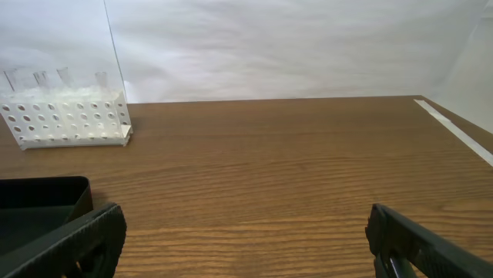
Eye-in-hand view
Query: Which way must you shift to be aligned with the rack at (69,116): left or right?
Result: Left.
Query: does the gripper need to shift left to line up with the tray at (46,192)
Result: Yes.
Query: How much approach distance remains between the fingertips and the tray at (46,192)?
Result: 14 cm.
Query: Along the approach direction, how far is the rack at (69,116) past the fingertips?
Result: 29 cm.
